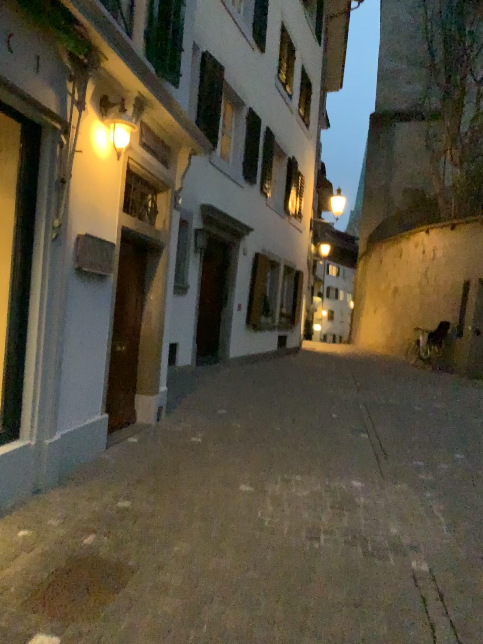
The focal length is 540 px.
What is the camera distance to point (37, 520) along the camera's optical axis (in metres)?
3.04

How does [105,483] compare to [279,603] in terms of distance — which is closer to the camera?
[279,603]

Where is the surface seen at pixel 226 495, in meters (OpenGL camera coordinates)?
(-0.10, -1.25, -3.71)

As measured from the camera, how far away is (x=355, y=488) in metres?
4.13

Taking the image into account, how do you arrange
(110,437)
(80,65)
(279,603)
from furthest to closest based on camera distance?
1. (110,437)
2. (80,65)
3. (279,603)

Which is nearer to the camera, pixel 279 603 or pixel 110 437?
pixel 279 603

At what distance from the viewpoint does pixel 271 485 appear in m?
4.00

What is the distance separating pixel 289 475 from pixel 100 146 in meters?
2.92

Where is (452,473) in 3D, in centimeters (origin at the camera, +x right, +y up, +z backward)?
(182, -136, -462)

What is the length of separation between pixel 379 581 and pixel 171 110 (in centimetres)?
401

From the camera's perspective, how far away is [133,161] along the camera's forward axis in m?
4.48

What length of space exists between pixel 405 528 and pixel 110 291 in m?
2.80

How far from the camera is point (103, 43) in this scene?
3480 mm

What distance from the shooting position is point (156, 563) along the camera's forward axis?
2.69 metres

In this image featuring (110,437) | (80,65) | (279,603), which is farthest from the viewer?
(110,437)

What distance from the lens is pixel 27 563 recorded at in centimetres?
258

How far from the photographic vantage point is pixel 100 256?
13.6 feet

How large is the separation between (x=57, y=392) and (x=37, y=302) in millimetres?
664

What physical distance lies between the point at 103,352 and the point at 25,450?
1222 millimetres

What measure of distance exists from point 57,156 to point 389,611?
3.21 meters

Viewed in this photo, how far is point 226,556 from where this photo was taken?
9.30ft

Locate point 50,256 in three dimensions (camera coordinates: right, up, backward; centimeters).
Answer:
(-125, 38, -353)
